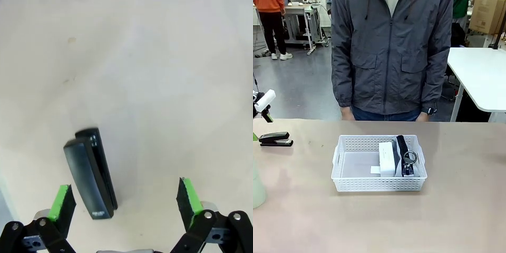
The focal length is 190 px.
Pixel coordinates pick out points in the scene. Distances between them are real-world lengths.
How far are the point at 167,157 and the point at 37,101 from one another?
0.200m

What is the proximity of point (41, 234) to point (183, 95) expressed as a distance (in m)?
0.211

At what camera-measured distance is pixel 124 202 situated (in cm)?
25.8

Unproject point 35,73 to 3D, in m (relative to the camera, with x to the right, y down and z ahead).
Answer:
(-0.132, -0.079, 0.252)

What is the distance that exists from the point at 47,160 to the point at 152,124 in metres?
0.162

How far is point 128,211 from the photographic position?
0.853 ft

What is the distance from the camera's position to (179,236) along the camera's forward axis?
10.07 inches

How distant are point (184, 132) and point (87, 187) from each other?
0.136 meters

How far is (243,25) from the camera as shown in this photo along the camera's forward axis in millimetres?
203

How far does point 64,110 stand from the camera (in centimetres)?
25.3

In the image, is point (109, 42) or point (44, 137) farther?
point (44, 137)

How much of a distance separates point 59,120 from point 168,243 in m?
0.254

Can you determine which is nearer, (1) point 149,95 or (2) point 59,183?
(1) point 149,95

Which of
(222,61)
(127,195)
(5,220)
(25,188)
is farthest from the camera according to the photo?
(5,220)

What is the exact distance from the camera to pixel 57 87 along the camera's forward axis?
0.250 m

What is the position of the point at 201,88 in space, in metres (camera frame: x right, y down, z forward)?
(0.094, -0.047, 0.226)

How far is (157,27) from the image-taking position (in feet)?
0.729

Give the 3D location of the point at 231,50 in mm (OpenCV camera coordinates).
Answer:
(141, -99, 213)

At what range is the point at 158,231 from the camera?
10.17 inches

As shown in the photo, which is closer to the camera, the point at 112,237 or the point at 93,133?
the point at 93,133

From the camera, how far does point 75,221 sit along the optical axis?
27.4 cm

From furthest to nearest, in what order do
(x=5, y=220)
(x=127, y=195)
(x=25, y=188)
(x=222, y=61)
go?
(x=5, y=220) → (x=25, y=188) → (x=127, y=195) → (x=222, y=61)

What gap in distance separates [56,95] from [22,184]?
0.543 ft
